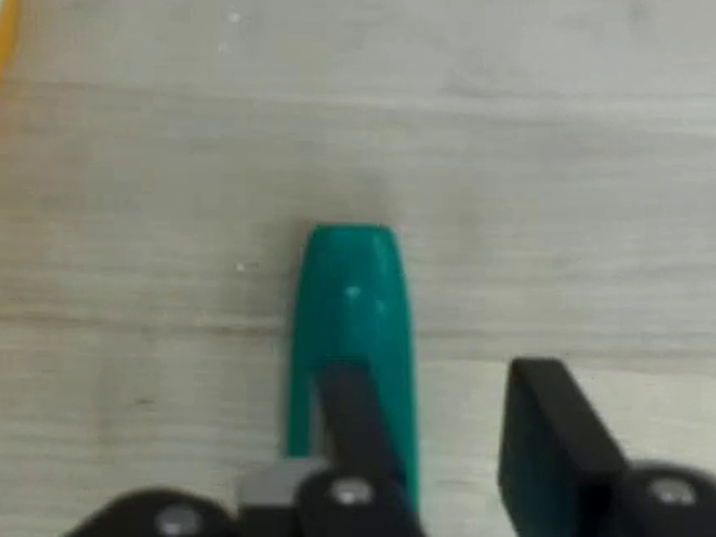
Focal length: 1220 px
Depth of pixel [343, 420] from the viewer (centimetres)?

14.8 centimeters

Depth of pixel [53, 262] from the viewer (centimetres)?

20.5 centimeters

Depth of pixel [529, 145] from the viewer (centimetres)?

21.9 centimeters

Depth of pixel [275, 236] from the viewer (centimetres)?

21.1 centimeters

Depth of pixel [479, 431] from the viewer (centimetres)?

21.4 centimeters

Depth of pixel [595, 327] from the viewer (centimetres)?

21.9 centimeters

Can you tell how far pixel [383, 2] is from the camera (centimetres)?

21.7 centimeters

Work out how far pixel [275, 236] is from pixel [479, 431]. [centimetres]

4.9 centimeters

